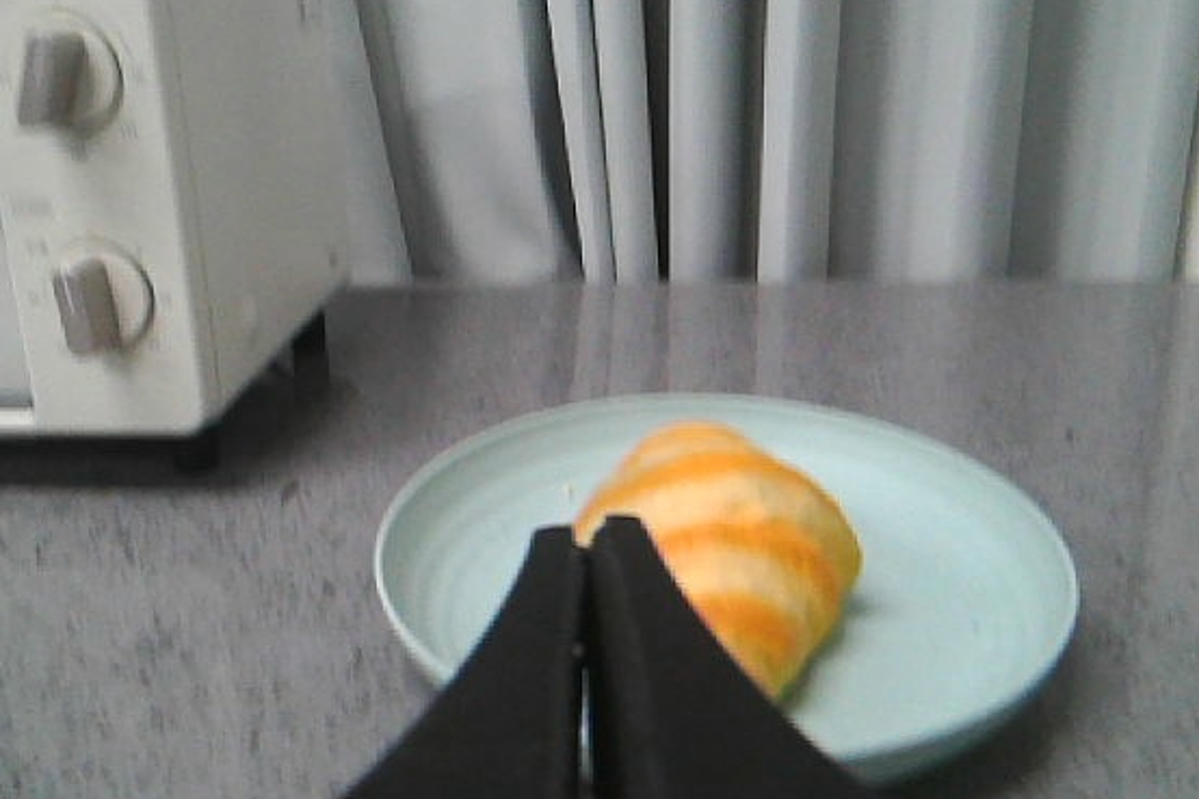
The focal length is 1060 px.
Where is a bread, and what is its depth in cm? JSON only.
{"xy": [754, 540], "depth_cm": 28.1}
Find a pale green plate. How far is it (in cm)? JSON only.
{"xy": [957, 626], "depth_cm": 30.4}
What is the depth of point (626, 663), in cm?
8.3
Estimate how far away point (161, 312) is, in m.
0.373
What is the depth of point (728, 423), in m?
0.406
